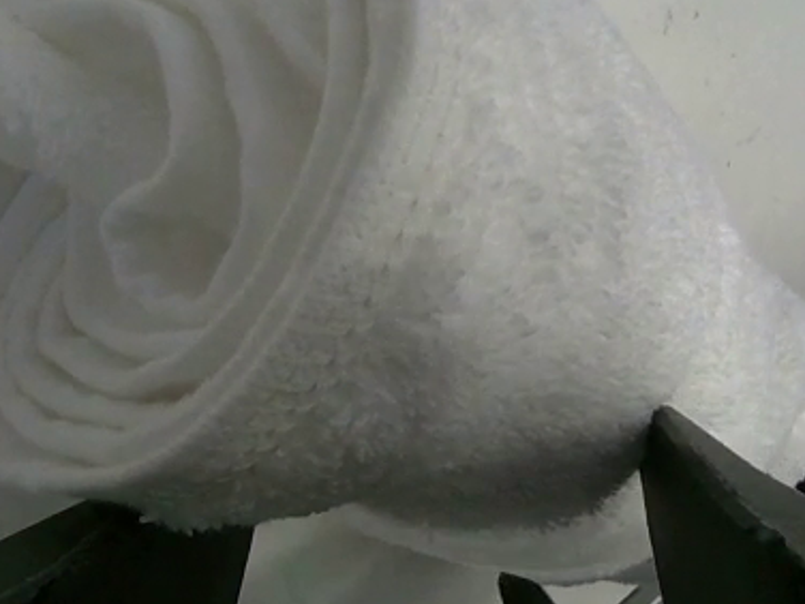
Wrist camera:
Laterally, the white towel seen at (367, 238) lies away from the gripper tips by 0.005 meters left.
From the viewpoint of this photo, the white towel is 0.084 meters away.
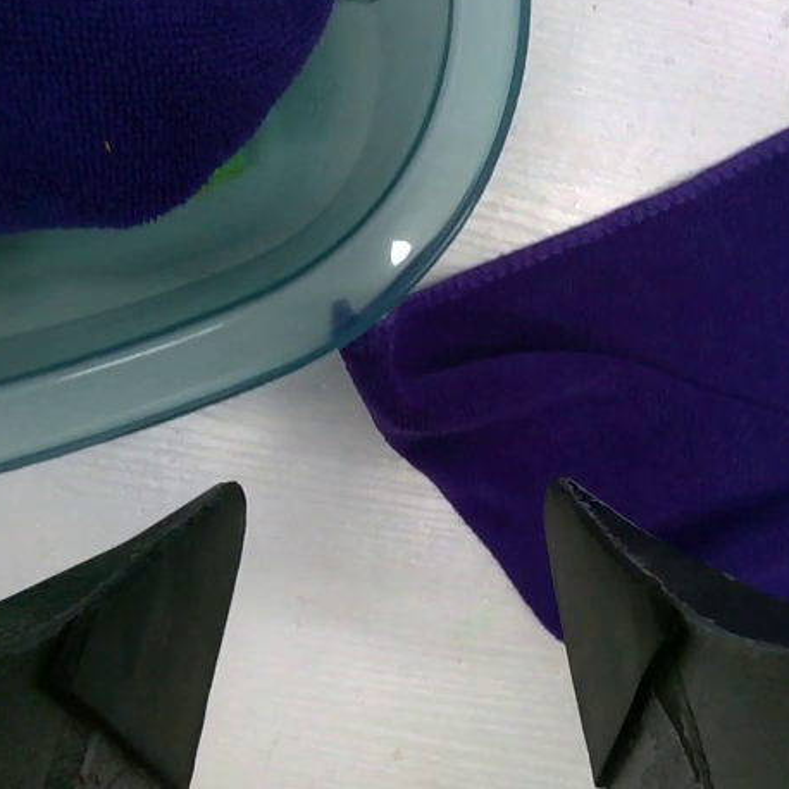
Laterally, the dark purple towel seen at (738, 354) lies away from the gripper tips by 0.109 meters right.
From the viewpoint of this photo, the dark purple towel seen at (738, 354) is 0.220 meters away.
